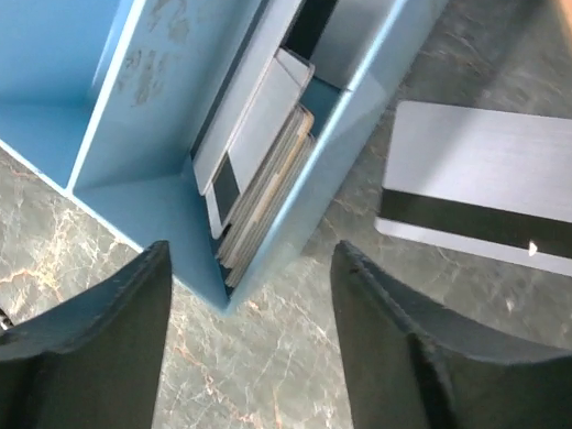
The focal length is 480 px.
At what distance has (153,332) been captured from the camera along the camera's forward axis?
0.125m

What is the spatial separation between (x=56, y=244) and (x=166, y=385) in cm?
10.4

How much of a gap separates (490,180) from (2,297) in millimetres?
294

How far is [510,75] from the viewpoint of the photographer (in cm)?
17.3

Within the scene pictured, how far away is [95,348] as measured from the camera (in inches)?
3.21

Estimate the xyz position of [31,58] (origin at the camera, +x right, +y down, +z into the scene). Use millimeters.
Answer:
(-112, -69, 199)

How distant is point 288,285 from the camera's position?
218 millimetres

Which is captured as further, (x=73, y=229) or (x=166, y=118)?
(x=73, y=229)

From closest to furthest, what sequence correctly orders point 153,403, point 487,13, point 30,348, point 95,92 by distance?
point 30,348 < point 153,403 < point 487,13 < point 95,92

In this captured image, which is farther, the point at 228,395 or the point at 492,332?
the point at 228,395

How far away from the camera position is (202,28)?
6.78 inches

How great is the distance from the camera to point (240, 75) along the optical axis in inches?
7.18

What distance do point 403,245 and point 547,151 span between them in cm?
6.2

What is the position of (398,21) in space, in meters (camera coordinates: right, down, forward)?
(0.029, -0.049, 0.121)

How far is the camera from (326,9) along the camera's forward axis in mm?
191

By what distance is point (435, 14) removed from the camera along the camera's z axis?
0.163m

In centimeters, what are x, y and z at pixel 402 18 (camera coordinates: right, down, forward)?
(3.0, -5.1, 12.3)

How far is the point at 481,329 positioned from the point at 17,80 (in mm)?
206

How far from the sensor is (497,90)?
0.175m

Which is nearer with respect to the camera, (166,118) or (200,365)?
(166,118)

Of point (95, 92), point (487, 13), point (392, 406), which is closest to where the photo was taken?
point (392, 406)

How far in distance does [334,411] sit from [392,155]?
0.383 ft

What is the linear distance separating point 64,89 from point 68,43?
23 mm
